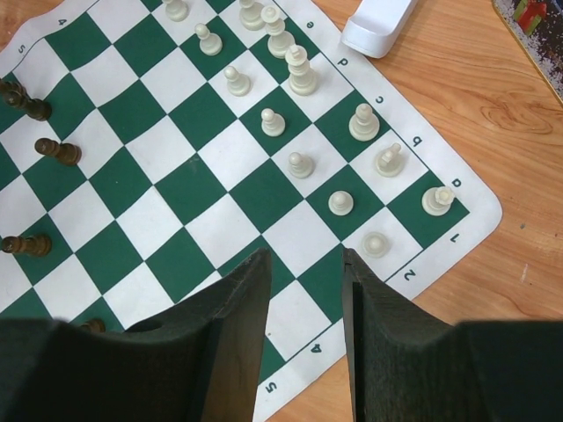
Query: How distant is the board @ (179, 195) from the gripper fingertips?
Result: I estimate 14.4 cm.
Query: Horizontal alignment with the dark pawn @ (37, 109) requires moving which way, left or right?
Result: That's left.
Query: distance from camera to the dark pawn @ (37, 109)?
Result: Approximately 26.9 cm.
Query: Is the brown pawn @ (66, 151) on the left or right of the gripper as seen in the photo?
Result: It's left for the brown pawn @ (66, 151).
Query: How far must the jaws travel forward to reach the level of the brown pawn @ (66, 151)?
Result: It's 11.6 cm.
